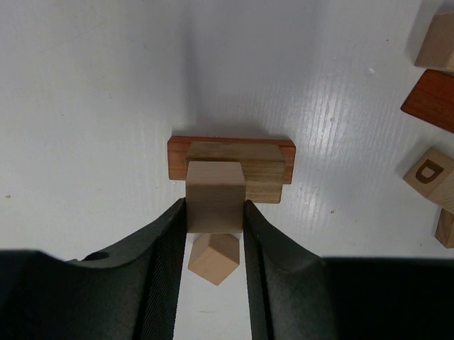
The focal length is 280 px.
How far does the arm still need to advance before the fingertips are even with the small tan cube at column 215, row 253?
5 mm
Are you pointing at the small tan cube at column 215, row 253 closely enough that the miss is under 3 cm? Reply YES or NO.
NO
